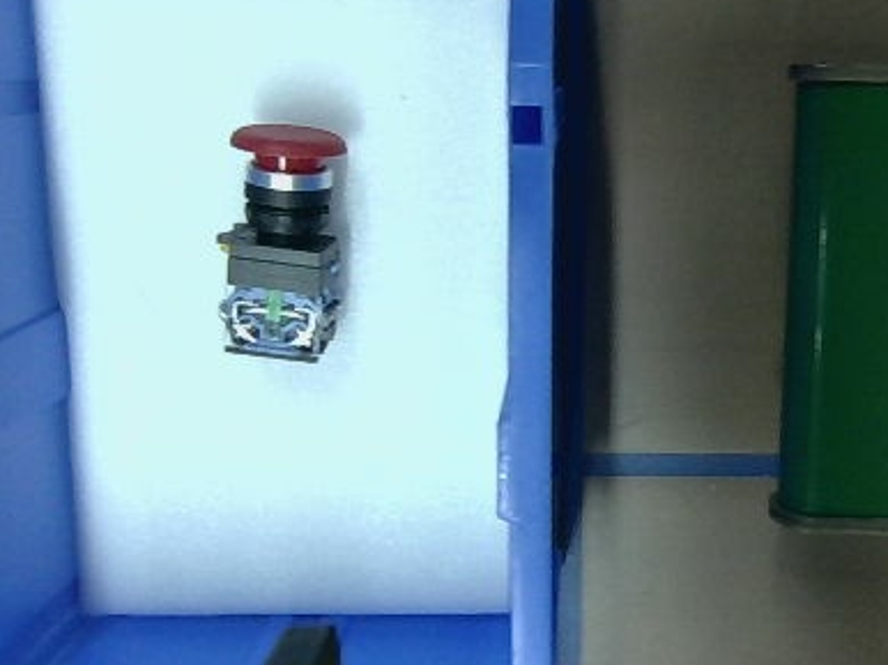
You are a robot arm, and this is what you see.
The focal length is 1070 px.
Input: With col = 1 - int(2 * x / width), which index would the glossy red mushroom-capped button at (297, 150) get, column 1 or column 0?
Output: column 1
Input: If the gripper moved right, as seen from its wrist camera, would that carry it toward the glossy red mushroom-capped button at (297, 150)?
Output: no
